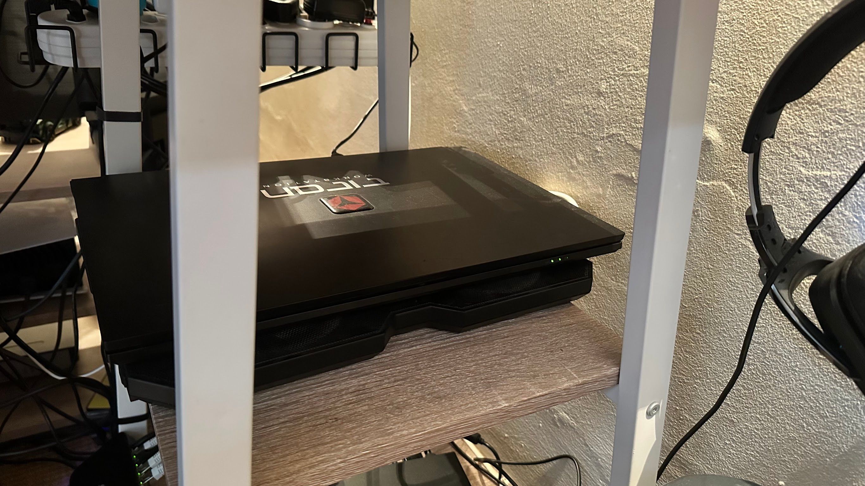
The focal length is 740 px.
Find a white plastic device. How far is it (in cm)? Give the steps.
Position in the image: (270, 41)
Edges: (36, 36), (376, 44)
Size in pixels = sqrt((376 - 36)^2 + (44 - 36)^2) = 340 px
Physical size ≈ 30.3 cm
Distance from the camera = focal length * physical size / size in pixels = 740 * 30.3 / 340 = 65.9 cm
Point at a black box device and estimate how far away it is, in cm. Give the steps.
Position in the image: (344, 260)
Edges: (93, 282), (621, 234)
Size in pixels = sqrt((621 - 93)^2 + (282 - 234)^2) = 530 px
Physical size ≈ 35.9 cm
Distance from the camera = focal length * physical size / size in pixels = 740 * 35.9 / 530 = 50.1 cm
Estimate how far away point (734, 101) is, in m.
0.532
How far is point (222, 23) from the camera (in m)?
0.310
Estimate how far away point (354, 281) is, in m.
0.456
